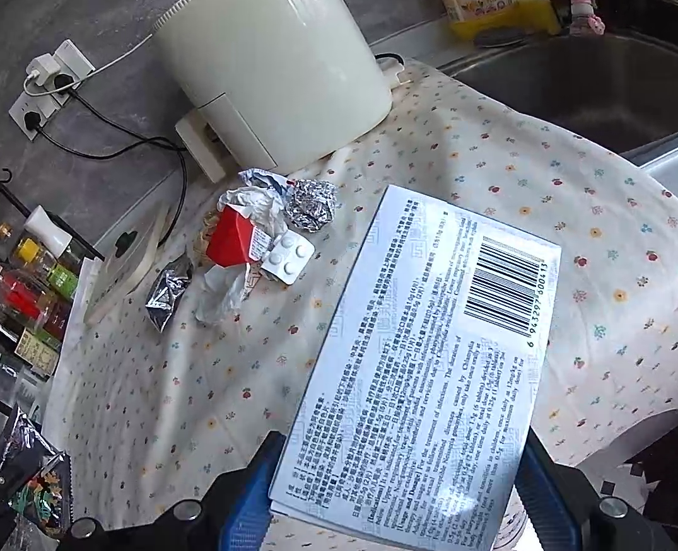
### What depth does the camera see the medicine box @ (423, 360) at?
Approximately 9.9 centimetres

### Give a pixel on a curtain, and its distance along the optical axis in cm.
I can't find the curtain in this picture.

